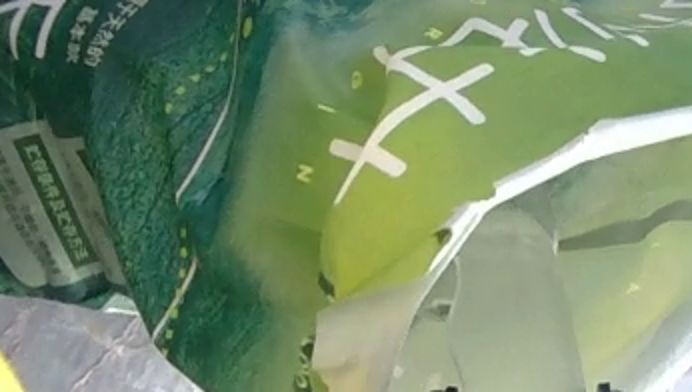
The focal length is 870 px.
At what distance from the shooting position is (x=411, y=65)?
6.92 inches

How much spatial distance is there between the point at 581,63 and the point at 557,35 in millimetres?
12

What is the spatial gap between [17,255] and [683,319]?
18.2 cm

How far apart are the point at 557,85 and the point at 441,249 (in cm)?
4.1

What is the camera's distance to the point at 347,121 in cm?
17.6

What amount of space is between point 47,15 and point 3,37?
15mm

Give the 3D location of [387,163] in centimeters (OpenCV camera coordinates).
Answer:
(0.8, -0.6, 16.4)

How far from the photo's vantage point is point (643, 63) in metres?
0.168

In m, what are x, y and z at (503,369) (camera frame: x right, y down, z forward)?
(0.024, 0.027, 0.131)

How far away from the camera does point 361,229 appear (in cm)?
16.3

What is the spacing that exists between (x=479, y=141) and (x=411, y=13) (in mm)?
47

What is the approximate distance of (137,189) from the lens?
213 millimetres

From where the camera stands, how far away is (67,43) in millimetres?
235

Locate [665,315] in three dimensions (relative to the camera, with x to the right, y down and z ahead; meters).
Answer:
(0.066, 0.024, 0.169)

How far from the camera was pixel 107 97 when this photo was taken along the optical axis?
222 millimetres

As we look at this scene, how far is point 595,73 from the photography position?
164 millimetres

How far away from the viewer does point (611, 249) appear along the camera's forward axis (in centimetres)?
17.7
